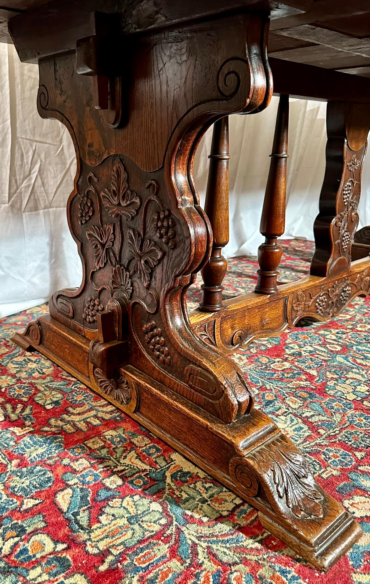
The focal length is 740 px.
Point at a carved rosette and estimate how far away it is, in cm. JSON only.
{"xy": [114, 387], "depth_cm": 131.1}
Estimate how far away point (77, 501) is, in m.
1.088
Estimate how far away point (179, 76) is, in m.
1.090
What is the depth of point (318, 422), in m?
1.298
